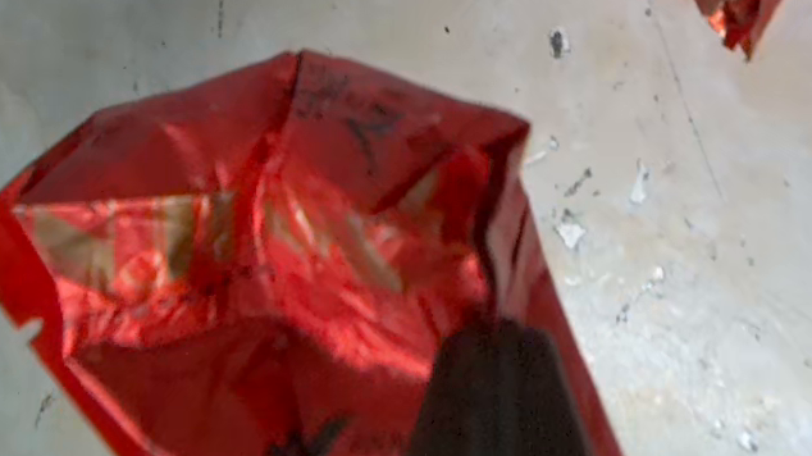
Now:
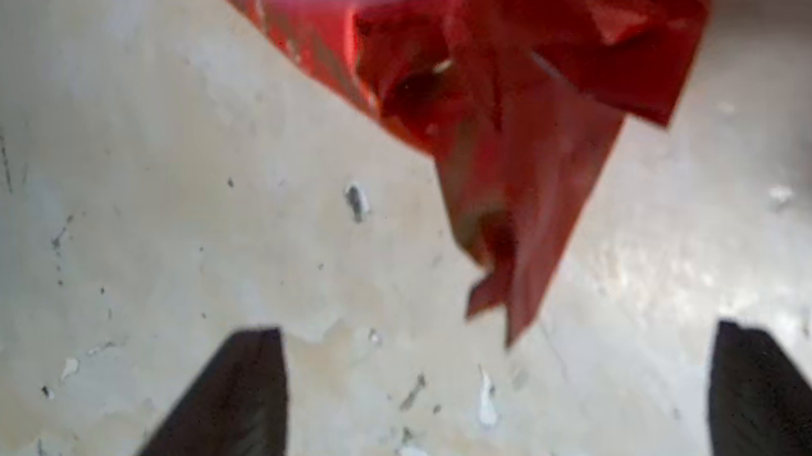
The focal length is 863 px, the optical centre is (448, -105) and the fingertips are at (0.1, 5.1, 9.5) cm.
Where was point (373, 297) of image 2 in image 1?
[558, 113]
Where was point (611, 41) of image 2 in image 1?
out of view
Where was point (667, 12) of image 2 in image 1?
out of view
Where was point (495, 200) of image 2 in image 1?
out of view
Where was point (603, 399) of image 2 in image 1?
[733, 178]
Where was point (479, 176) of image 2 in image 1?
out of view
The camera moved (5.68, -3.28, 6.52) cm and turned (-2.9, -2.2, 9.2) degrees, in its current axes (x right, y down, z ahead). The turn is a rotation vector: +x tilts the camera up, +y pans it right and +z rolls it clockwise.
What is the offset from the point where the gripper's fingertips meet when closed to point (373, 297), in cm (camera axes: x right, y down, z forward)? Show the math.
Match in image 1: (558, 113)
Lens distortion: small
Corrected for the turn = (558, 113) rotated by (2.9, 2.2, -9.2) degrees = (620, 46)
Parallax in y = 46 − 297 = -251 px
Pixels from centre = 46 − (-105) = 151 px
Depth = (focal length × move down − pixels from centre × move ahead) ÷ parallax = (863 × (-3.28) − 151 × 6.52) ÷ (-251) = (-2830.64 − 984.52) ÷ (-251) = -3815.16 ÷ (-251) = 15.2 cm
Right of the camera ≈ -1.3 cm
Down from the camera ≈ 6.6 cm
From the fingertips = (right, down, depth) − fingertips = (-1.3, 6.6, 15.2) − (0.1, 5.1, 9.5) = (-1.4, 1.5, 5.7) cm
Between the fingers? no
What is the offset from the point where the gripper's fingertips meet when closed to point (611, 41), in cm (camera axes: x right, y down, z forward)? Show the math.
Match in image 1: out of view, so can't triangulate
Depth by eye ≈ 9.1 cm
Right of the camera = (x − centre x) × depth ÷ focal length = (611 − 448) × 9.1 ÷ 863 = 1.7 cm
Down from the camera = (y − centre y) × depth ÷ focal length = (41 − (-105)) × 9.1 ÷ 863 = 1.5 cm
From the fingertips = (right, down, depth) − fingertips = (1.7, 1.5, 9.1) − (0.1, 5.1, 9.5) = (1.6, -3.6, -0.4) cm
Between the fingers? no
